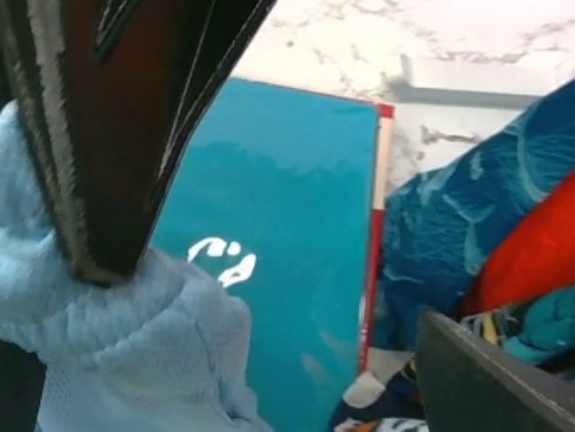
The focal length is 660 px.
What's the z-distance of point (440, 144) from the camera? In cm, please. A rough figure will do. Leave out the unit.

58

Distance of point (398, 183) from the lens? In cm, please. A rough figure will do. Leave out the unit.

56

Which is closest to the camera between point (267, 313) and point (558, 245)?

point (558, 245)

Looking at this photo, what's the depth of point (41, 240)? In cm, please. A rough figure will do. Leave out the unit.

10

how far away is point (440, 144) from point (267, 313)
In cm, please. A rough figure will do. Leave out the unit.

23

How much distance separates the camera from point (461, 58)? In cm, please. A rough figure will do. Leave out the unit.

61

